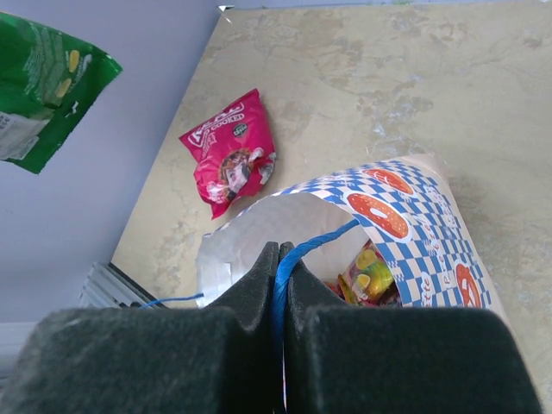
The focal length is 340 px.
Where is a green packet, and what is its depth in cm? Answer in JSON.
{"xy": [54, 73], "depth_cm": 27.4}
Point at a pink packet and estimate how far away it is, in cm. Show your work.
Location: (230, 147)
Opposite edges: (195, 178), (270, 131)
Size in the image = √((270 − 195)² + (178 − 131)²) = 89 px
True size ≈ 16.8 cm
Distance from the camera = focal length × true size / size in the image = 340 × 16.8 / 89 = 64.2 cm
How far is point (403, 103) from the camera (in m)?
0.554
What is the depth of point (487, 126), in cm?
47.8
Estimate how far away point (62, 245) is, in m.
0.769
